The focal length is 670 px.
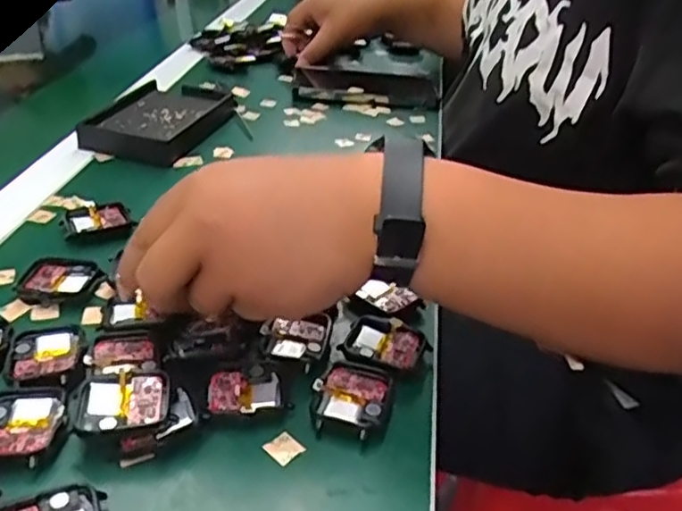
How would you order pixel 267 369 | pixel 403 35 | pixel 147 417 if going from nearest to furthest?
1. pixel 147 417
2. pixel 267 369
3. pixel 403 35

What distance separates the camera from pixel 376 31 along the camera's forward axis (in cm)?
93.7

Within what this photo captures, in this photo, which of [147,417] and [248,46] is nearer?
[147,417]

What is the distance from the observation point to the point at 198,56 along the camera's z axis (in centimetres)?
82.0

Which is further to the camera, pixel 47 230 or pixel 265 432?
pixel 47 230

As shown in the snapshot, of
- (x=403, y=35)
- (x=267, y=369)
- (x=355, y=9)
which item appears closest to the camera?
(x=267, y=369)

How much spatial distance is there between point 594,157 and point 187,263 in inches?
11.01

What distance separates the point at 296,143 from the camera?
2.055ft

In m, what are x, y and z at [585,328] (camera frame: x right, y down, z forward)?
(0.126, 0.038, 0.348)

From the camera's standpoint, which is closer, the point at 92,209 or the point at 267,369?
the point at 267,369

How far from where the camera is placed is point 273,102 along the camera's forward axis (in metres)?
0.714

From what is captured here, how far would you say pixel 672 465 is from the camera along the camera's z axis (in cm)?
61.6

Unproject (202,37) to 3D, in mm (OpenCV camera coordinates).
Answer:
(-176, -276, 855)

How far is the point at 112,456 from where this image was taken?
12.26 inches

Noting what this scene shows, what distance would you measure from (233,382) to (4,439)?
10.8 cm

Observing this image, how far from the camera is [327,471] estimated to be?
1.037 feet

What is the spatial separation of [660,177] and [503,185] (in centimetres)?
11.4

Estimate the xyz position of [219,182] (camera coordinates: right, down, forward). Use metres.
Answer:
(-0.058, -0.035, 0.323)

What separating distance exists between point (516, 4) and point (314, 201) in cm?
27.8

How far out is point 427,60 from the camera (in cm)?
87.2

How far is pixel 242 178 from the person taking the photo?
1.072 ft

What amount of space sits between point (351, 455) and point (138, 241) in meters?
0.151

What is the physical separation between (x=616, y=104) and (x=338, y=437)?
0.255m
